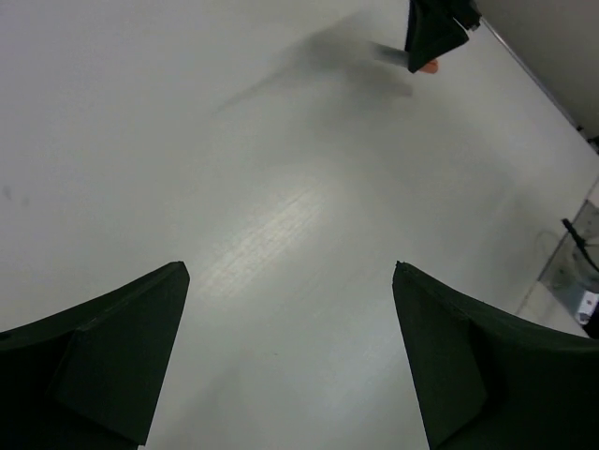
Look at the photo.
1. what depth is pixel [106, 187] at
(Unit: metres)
0.364 m
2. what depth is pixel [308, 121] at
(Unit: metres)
0.467 m
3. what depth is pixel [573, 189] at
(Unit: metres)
0.605 m
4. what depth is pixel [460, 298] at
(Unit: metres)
0.101 m
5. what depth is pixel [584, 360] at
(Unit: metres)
0.048 m
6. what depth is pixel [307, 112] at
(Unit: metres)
0.470 m
